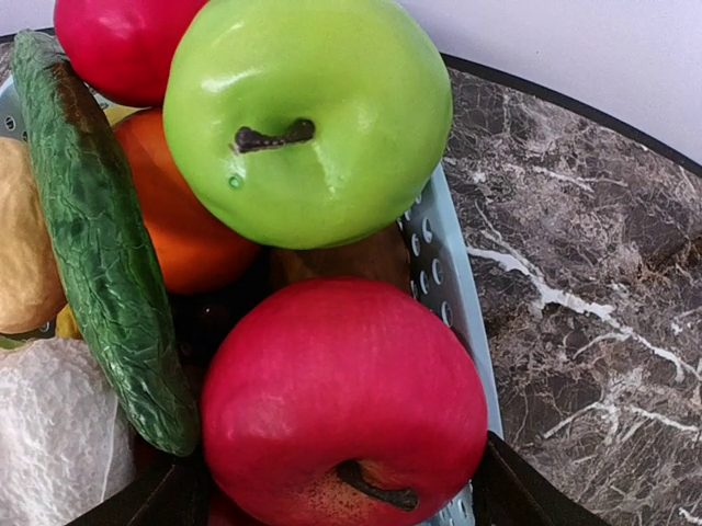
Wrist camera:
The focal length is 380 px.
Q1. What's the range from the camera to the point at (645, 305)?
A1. In camera coordinates, the point at (645, 305) has a depth of 19.0 cm.

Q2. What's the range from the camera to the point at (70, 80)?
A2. In camera coordinates, the point at (70, 80) has a depth of 9.6 cm.

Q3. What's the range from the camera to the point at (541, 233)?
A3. In camera coordinates, the point at (541, 233) has a depth of 20.1 cm.

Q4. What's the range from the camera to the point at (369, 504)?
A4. In camera coordinates, the point at (369, 504) has a depth of 7.4 cm.

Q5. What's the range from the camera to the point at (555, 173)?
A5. In camera coordinates, the point at (555, 173) has a depth of 21.2 cm.

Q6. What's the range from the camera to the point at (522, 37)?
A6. In camera coordinates, the point at (522, 37) has a depth of 21.8 cm.

